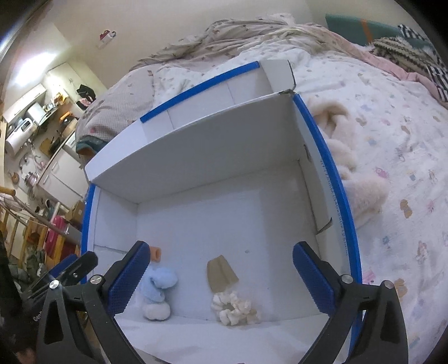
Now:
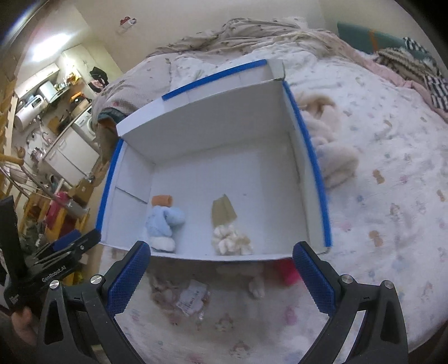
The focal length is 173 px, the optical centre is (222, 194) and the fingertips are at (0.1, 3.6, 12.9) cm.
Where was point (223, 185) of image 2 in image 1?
[220, 237]
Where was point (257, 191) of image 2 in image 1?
[263, 246]
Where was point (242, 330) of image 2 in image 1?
out of view
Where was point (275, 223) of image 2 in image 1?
[287, 286]
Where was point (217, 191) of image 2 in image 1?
[213, 245]
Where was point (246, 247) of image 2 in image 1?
[252, 317]
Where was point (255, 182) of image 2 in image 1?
[259, 233]
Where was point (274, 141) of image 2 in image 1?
[281, 174]
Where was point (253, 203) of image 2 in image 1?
[259, 263]
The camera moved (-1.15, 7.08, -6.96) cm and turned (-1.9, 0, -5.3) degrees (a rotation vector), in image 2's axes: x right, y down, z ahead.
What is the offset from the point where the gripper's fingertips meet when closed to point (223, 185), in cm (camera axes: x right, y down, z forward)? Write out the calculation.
In image 1: (220, 237)
Lens distortion: small
With the camera's turn undone = (220, 237) rotated by (1.9, 0, 5.3) degrees = (216, 231)
Parallax in y = 231 - 185 = 46 px
Pixels from centre = 231 - 194 = 37 px
Depth = (focal length * move down - pixels from centre * move ahead) / parallax = (173 * 7.08 - 37 * (-6.96)) / 46 = (1224.84 - (-257.52)) / 46 = 1482.36 / 46 = 32.2 cm
Right of the camera = (x - centre x) * depth / focal length = (223 - 222) * 32.2 / 173 = 0.2 cm
Down from the camera = (y - centre y) * depth / focal length = (185 - 194) * 32.2 / 173 = -1.7 cm
From the fingertips = (right, down, depth) - fingertips = (0.2, -1.7, 32.2) - (0.1, 3.6, 12.9) = (0.1, -5.3, 19.3) cm
If I closed now, would that point be between the fingertips? no
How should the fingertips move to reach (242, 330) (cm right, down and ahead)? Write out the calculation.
In image 1: out of view, so can't triangulate
Estimated depth: about 18.4 cm
Right of the camera: about 2.7 cm
Down from the camera: about 19.0 cm
From the fingertips = (right, down, depth) - fingertips = (2.7, 19.0, 18.4) - (0.1, 3.6, 12.9) = (2.6, 15.4, 5.5) cm
If I closed now, would that point be between the fingertips? no
